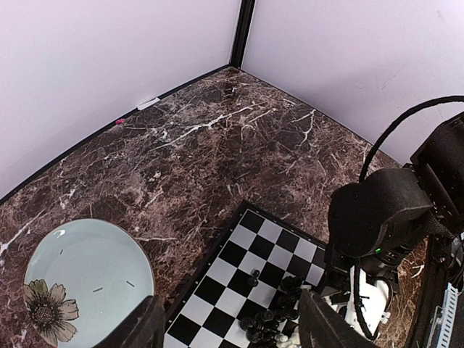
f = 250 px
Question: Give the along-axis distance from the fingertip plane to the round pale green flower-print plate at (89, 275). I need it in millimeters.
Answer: 146

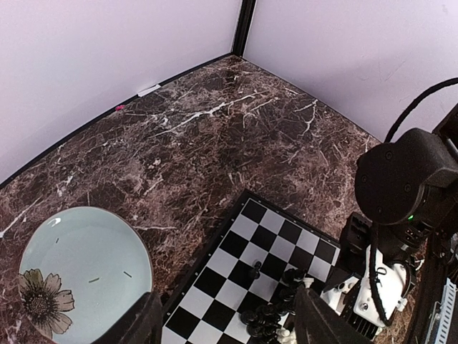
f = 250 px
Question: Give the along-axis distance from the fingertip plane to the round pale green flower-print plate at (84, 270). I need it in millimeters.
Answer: 135

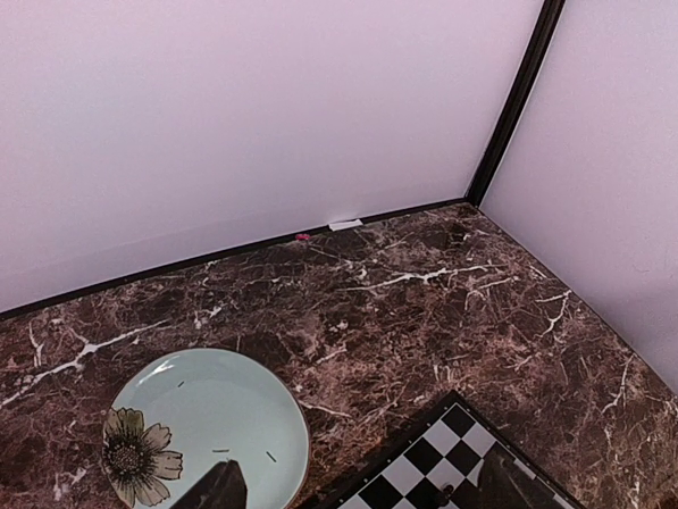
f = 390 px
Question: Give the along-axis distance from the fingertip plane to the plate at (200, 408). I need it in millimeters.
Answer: 202

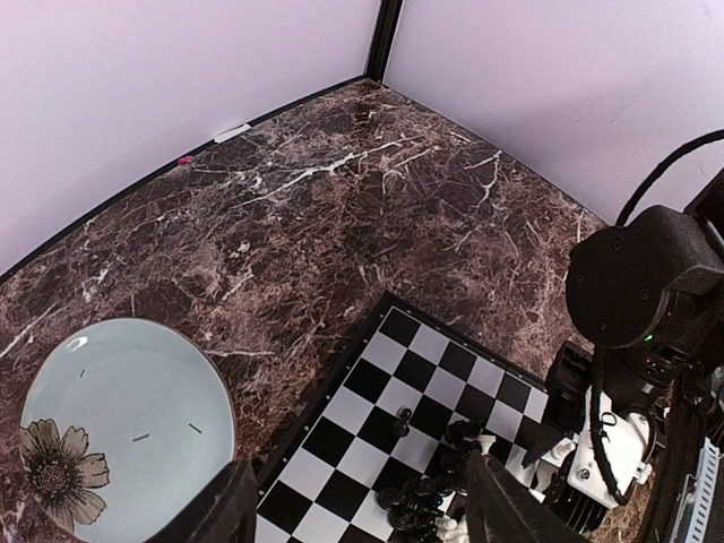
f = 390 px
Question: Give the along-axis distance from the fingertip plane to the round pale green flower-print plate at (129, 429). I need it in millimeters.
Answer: 126

